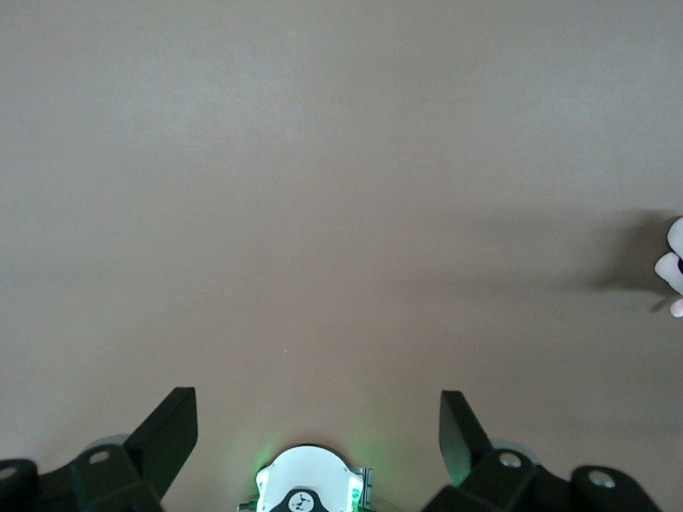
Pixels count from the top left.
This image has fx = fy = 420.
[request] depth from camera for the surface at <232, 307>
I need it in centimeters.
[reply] around 63.6 centimeters
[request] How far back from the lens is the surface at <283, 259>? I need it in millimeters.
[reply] around 611 millimeters
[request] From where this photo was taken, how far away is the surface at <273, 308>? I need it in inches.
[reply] around 24.9 inches
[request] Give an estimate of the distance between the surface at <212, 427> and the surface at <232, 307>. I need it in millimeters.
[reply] around 222 millimeters
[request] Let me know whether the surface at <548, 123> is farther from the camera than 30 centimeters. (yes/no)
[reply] yes
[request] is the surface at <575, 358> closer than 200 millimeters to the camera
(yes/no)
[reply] no
